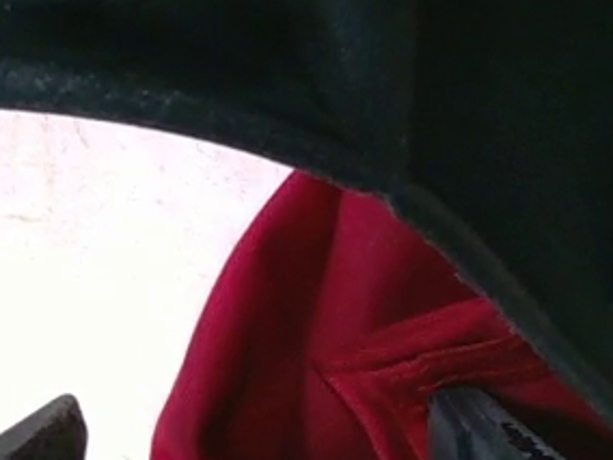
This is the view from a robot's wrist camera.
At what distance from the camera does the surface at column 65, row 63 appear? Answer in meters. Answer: Close to 0.065 m.
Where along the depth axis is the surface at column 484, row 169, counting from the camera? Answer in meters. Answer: About 0.092 m.
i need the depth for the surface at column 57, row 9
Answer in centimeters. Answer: Roughly 6.7 cm from the viewpoint.
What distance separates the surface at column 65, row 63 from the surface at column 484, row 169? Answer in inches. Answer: Approximately 1.7 in.
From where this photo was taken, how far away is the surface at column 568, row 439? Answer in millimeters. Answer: Roughly 141 mm.
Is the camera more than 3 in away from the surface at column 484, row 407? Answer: yes
